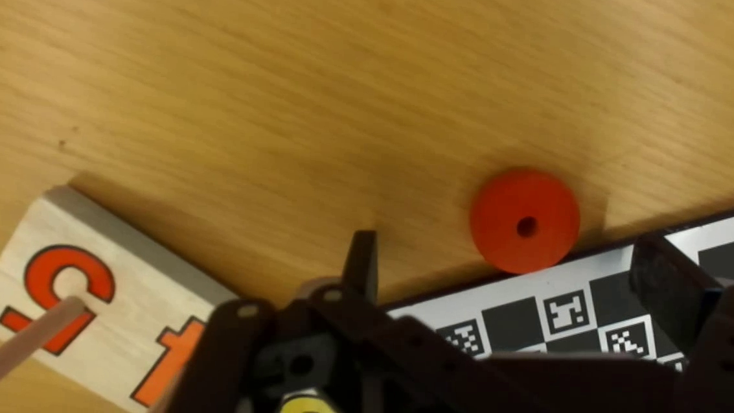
If you swept your eyes down from the top edge of the picture, which of the peg block at pixel 133,299 or the loose orange disc would you come to first?
The loose orange disc.
When the loose orange disc is pulled away from the peg block at pixel 133,299, which side of the loose orange disc goes first, right or left?
Right.
If the peg block at pixel 133,299 were nudged slightly to the left from the camera's view, would the peg block at pixel 133,299 and the loose orange disc end up further apart or closer together?
Further apart.
After rotating the image 180 degrees, would the peg block at pixel 133,299 be shown higher than the loose orange disc?
Yes.
